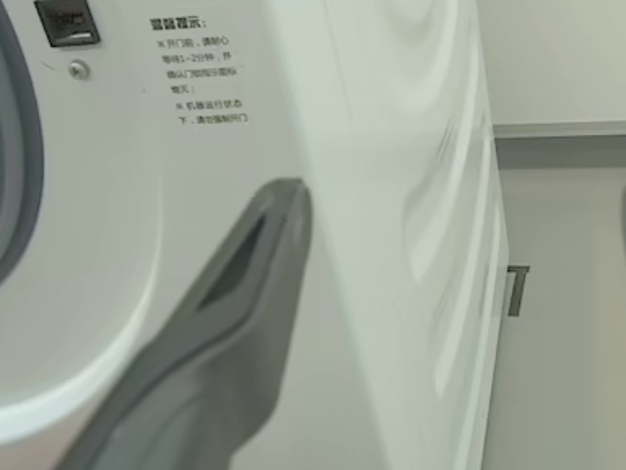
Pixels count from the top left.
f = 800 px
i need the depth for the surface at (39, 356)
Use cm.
Roughly 45 centimeters from the viewpoint.
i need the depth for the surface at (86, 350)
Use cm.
Roughly 44 centimeters from the viewpoint.
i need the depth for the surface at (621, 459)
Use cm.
Roughly 63 centimeters from the viewpoint.
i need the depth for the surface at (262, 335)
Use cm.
Roughly 9 centimeters from the viewpoint.
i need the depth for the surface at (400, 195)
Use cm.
Roughly 43 centimeters from the viewpoint.
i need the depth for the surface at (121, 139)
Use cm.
Roughly 35 centimeters from the viewpoint.
